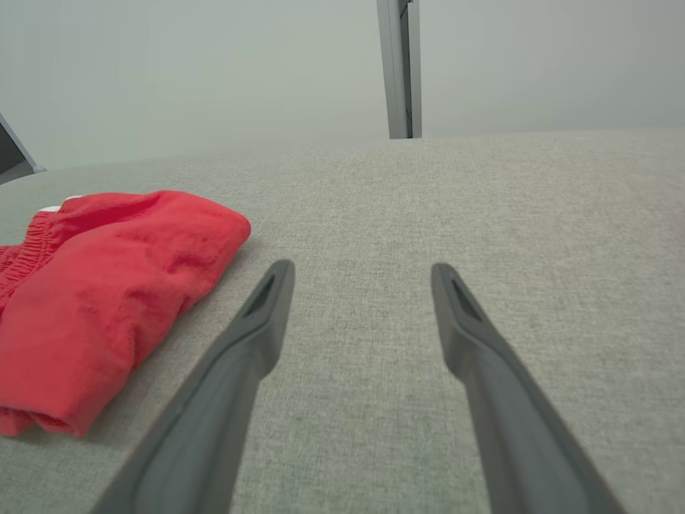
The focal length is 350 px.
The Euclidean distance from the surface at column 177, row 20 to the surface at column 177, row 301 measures 658mm.
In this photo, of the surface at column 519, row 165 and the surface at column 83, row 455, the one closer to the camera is the surface at column 83, row 455.
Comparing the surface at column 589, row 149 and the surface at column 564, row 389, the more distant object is the surface at column 589, row 149.
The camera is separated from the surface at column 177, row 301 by 192mm.
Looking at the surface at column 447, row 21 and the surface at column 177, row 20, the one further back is the surface at column 177, row 20.
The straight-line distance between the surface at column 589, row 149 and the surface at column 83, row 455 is 410mm.
